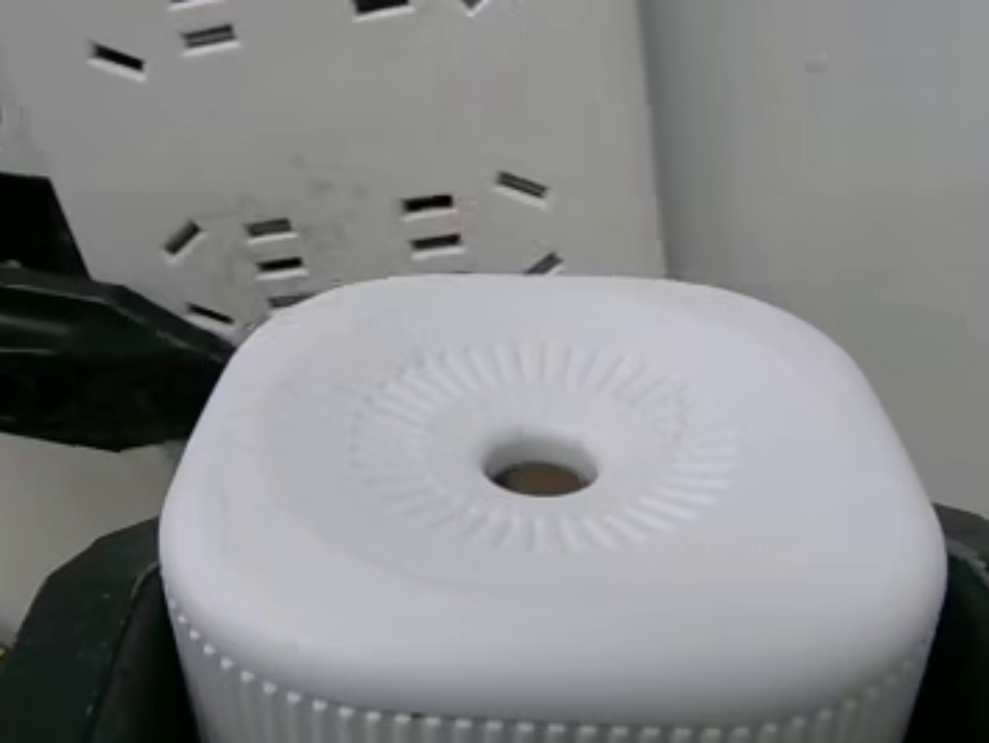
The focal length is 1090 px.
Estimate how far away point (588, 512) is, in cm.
7.6
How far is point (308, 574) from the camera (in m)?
0.069
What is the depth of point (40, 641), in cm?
7.4
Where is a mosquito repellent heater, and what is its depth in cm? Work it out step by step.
Position in the image: (540, 618)
Opposite edges: (179, 655), (922, 673)
Apparent span = sqrt((922 - 179)^2 + (673 - 655)^2) = 743 px
Real span ≈ 4.9 cm
Depth = focal length * real span / apparent span = 1090 * 4.9 / 743 = 7.2 cm
